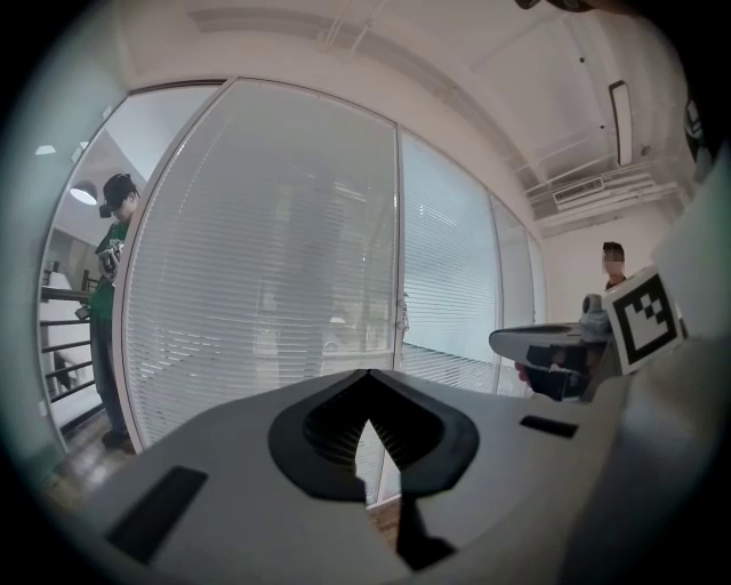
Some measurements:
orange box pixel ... not found
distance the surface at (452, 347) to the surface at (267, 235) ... 101.6 cm
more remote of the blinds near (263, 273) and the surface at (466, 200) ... the surface at (466, 200)
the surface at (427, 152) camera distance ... 96.7 cm
